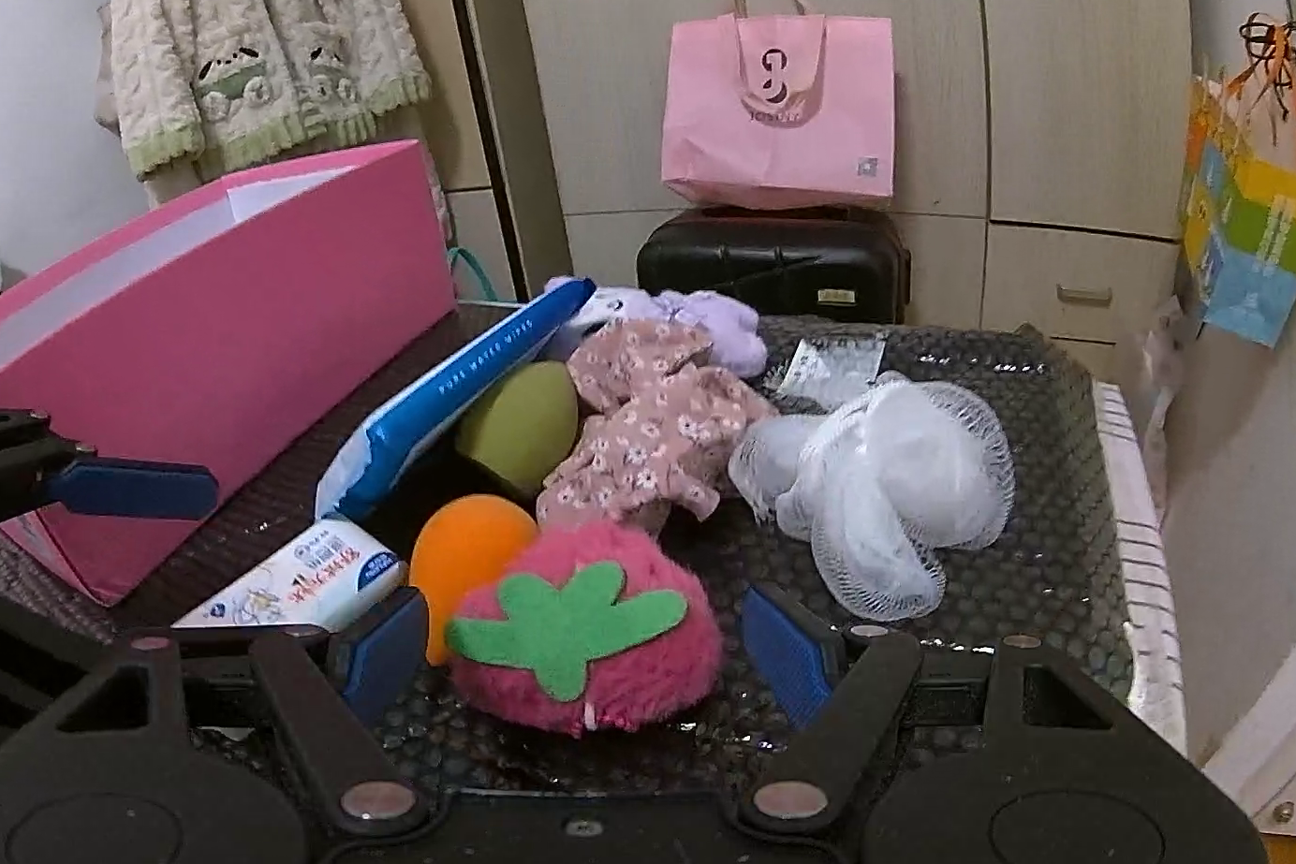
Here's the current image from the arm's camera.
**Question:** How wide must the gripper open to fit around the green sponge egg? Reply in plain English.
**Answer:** A grasp on the green sponge egg requires a jaw opening of about 3.6 centimeters.

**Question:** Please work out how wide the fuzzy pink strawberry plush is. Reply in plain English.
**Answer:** For the fuzzy pink strawberry plush, the width is 6.3 centimeters.

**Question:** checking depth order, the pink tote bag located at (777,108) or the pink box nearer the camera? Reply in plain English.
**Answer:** In this photo, of the pink tote bag located at (777,108) and the pink box, the one closer to the camera is the pink box.

